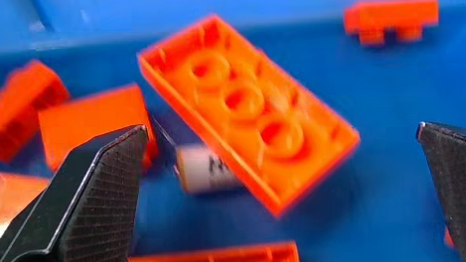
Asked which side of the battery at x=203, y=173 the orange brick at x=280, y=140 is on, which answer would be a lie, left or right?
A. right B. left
B
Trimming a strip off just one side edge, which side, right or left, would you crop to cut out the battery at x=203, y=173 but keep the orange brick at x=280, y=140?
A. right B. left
B
